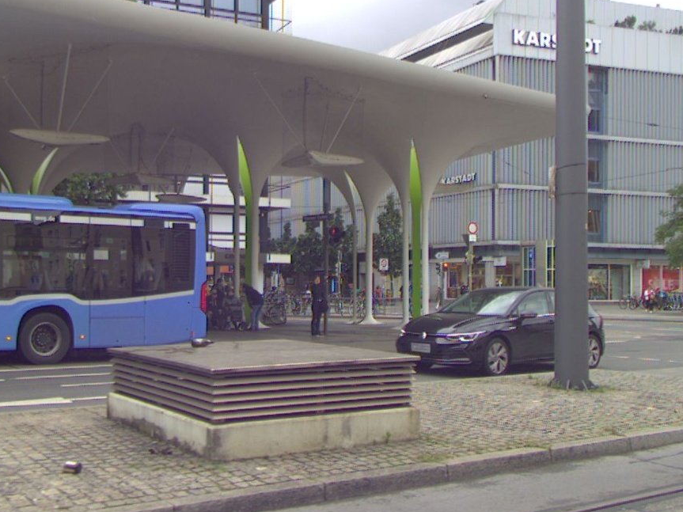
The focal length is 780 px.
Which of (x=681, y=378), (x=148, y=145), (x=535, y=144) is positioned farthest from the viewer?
(x=535, y=144)

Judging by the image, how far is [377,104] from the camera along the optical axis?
2344 cm

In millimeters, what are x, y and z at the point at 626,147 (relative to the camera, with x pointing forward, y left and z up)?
(64661, -21730, 8050)

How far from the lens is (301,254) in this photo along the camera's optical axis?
73392mm

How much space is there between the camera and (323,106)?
2394 cm

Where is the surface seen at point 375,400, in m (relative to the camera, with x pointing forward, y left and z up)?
(6.60, -0.26, -1.15)

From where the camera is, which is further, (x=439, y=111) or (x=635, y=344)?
(x=439, y=111)

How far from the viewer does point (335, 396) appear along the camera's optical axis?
7096 millimetres

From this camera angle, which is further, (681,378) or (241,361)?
(681,378)

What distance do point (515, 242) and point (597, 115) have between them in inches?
482

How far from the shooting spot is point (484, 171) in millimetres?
59942

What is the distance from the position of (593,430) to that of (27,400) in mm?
5741

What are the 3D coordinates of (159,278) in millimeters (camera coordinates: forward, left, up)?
(15267, 3649, -442)

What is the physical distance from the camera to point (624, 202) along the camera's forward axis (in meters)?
64.4

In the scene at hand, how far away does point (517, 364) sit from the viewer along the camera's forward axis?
13566 millimetres

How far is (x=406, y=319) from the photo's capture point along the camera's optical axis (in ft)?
88.5

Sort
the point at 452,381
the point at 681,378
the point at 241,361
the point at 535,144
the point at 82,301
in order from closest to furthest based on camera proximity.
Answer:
the point at 241,361 < the point at 452,381 < the point at 681,378 < the point at 82,301 < the point at 535,144

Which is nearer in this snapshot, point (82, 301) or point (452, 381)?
point (452, 381)

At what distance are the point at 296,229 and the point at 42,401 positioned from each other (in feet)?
215

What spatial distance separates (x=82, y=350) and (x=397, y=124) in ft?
43.1

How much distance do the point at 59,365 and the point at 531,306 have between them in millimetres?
8068

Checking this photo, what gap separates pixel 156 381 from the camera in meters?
6.24

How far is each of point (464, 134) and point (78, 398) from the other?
19609mm
